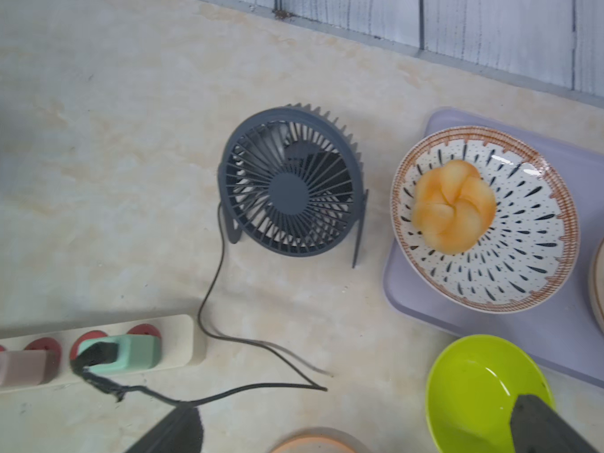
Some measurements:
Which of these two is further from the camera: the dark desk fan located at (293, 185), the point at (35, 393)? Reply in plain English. In this photo, of the dark desk fan located at (293, 185) and the point at (35, 393), the more distant one is the point at (35, 393).
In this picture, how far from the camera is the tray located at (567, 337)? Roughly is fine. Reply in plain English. The camera's distance to the tray located at (567, 337) comes out to 278 mm.
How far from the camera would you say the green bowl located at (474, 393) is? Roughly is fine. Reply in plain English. The camera sees the green bowl located at (474, 393) at a depth of 266 mm.
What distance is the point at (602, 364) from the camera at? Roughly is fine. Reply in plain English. The range from the camera to the point at (602, 364) is 266 mm.
